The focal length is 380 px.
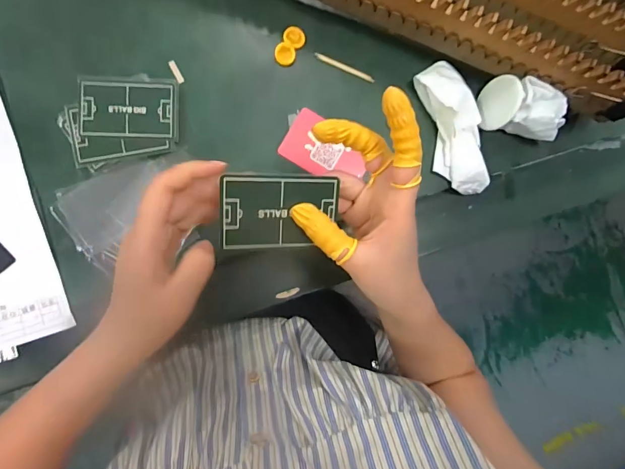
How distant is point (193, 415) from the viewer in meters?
0.310

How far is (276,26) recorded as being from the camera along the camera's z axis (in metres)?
0.378

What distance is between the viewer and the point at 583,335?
1270 mm

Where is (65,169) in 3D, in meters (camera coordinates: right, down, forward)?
(-0.224, -0.059, 0.348)

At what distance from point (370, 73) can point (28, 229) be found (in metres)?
0.356

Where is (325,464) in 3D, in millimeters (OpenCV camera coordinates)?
(9, 162, 270)

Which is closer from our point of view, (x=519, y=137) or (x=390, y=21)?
(x=390, y=21)

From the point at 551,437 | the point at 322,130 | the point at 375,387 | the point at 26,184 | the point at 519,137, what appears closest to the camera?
the point at 322,130

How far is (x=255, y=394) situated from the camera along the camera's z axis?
34.5cm

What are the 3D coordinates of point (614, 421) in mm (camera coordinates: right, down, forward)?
(989, 613, 1256)

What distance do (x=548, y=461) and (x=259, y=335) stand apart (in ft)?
4.131

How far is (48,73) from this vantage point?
353mm

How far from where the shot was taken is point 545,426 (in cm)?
120.5

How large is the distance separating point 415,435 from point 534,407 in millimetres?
1183

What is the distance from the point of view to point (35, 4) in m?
0.356

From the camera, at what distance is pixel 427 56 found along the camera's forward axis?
39.3 centimetres

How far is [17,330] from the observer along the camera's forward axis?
340 millimetres

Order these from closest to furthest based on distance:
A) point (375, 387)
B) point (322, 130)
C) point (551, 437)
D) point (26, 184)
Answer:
point (322, 130), point (375, 387), point (26, 184), point (551, 437)

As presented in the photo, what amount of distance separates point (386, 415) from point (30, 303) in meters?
0.320

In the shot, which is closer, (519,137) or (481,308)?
(519,137)

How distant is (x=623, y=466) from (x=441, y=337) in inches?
50.43

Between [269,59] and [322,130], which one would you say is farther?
[269,59]

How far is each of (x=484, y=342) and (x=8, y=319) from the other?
122.8 cm
